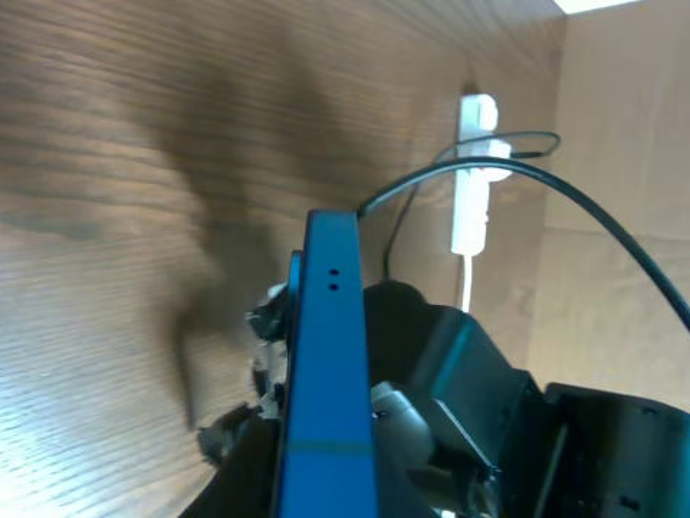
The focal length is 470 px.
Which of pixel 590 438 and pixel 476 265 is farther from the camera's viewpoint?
pixel 476 265

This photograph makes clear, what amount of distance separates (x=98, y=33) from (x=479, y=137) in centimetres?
46.6

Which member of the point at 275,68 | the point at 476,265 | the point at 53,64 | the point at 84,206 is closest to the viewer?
the point at 53,64

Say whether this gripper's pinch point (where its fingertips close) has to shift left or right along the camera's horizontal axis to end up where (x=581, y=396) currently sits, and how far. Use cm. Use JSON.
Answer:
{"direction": "right", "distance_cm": 10.4}

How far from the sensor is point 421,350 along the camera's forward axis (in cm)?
15.9

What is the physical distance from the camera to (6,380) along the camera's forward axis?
0.231 metres

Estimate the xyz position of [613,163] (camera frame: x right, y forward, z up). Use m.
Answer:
(0.488, 0.878, 0.175)

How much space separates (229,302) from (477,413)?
0.739ft

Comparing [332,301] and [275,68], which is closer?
[332,301]

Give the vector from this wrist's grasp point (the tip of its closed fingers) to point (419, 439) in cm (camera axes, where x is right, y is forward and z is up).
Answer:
(3.3, 7.3, -3.1)

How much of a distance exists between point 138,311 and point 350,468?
0.257 meters

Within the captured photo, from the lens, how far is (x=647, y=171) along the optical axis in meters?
0.847

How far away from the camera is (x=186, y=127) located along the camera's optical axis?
296mm

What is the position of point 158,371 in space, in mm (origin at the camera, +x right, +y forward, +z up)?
(-125, 304, -75)

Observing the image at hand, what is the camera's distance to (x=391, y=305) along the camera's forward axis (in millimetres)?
182

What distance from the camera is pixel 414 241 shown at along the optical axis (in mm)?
556

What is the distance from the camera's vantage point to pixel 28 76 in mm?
221

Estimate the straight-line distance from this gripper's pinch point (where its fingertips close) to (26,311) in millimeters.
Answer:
214

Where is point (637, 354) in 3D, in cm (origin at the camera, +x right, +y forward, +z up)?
(53.7, 88.8, -17.7)

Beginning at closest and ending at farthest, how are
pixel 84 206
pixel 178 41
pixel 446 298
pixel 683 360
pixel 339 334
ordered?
pixel 339 334 < pixel 84 206 < pixel 178 41 < pixel 446 298 < pixel 683 360

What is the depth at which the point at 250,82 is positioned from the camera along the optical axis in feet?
1.091

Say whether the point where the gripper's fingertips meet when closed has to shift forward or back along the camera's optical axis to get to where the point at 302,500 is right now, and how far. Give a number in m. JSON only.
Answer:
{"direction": "back", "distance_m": 0.033}

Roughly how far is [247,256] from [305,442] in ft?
0.968

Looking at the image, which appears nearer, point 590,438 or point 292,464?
point 292,464

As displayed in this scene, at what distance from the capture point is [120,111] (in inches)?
10.25

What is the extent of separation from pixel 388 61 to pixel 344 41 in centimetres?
7.3

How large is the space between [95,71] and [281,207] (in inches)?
6.51
